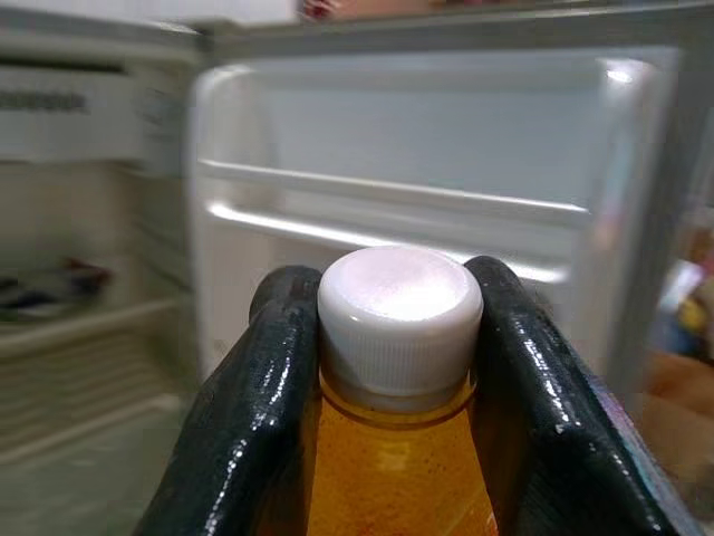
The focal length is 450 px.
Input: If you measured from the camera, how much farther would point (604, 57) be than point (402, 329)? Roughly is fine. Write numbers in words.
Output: Eight inches
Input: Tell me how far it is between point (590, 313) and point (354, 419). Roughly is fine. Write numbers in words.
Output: Nine inches
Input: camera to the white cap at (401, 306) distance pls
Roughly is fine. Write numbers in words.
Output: Three inches
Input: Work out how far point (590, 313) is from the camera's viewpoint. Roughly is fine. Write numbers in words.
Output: Ten inches
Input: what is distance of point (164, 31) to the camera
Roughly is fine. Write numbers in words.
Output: Nineteen inches
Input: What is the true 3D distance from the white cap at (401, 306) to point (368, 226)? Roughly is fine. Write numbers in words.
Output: Eleven inches
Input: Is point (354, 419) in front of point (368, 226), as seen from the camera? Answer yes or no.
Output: Yes
